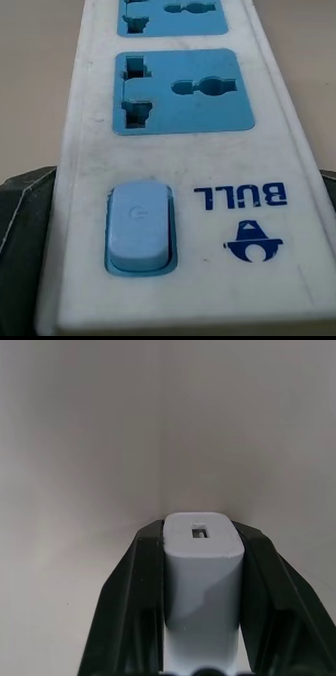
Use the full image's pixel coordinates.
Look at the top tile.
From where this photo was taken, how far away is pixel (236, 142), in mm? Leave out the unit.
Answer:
88
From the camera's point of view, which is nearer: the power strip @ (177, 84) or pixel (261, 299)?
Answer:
pixel (261, 299)
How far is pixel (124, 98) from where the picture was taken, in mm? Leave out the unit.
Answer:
99
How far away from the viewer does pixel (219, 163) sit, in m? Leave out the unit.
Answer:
0.085
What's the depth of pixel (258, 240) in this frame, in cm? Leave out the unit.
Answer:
7.4
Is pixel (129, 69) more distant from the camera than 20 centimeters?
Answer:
Nope.
